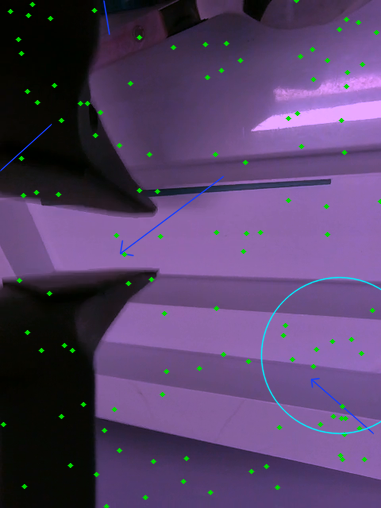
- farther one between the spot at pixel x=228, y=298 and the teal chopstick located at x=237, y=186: spot at pixel x=228, y=298
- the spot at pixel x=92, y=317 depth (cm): 7.4
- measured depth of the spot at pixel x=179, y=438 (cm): 36.1
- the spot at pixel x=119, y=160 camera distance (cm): 9.5
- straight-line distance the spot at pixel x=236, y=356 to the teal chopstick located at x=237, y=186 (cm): 14.5
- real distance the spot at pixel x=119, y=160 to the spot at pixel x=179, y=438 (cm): 36.1
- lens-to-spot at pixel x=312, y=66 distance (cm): 14.1
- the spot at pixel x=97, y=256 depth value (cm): 24.2
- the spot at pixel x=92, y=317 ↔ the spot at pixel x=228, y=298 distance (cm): 14.0
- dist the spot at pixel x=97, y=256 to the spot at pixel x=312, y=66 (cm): 18.5
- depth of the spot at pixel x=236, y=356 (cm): 25.4
